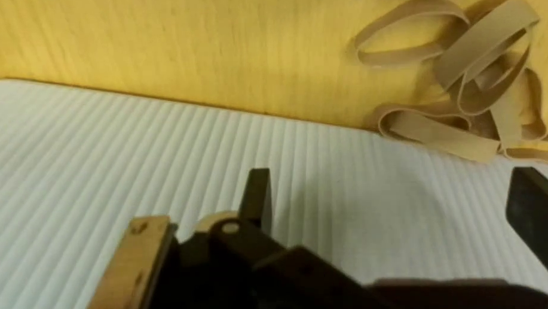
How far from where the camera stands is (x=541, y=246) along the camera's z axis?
0.435 ft

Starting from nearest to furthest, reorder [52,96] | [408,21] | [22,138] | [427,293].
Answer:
[427,293], [408,21], [22,138], [52,96]

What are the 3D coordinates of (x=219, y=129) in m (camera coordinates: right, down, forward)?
(-0.029, -0.014, 0.238)

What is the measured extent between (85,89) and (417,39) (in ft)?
0.59

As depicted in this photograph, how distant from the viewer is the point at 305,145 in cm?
23.6

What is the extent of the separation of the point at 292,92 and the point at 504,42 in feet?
0.36

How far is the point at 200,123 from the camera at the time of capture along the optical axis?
24.0 cm

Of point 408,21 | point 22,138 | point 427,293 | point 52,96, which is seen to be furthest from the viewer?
point 52,96

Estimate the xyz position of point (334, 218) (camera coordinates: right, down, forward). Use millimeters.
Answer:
(28, 29, 203)

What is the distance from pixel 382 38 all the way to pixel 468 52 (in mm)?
42

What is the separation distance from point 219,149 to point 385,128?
0.09 metres

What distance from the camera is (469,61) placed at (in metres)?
0.20

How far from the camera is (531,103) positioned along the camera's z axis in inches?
8.73

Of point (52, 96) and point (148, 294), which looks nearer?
point (148, 294)

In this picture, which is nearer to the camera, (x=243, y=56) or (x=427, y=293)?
(x=427, y=293)

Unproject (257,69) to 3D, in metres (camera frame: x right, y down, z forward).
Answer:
(-0.008, -0.045, 0.229)

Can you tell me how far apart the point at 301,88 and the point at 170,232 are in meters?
0.14

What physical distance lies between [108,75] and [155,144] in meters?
0.05

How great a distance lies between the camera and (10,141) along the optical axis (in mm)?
219

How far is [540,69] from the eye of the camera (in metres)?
0.21

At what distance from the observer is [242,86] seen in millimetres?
239

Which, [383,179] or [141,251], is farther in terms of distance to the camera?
[383,179]

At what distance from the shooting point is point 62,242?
18.1 cm
